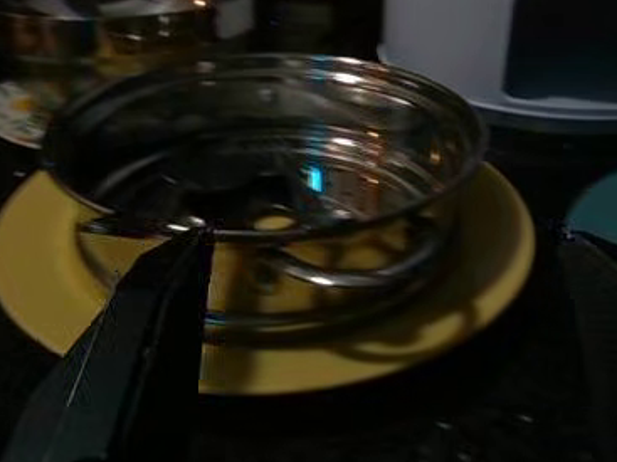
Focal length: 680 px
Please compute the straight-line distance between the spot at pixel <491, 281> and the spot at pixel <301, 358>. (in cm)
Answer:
7.8 centimeters
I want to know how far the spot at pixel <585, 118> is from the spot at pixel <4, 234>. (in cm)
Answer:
31.6 centimeters
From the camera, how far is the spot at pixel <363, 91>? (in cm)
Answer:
32.4 centimeters
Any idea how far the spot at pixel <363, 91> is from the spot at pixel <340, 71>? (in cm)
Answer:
1.7 centimeters
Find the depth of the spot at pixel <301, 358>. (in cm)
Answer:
21.8 centimeters
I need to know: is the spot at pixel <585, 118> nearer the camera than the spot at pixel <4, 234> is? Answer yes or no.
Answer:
no
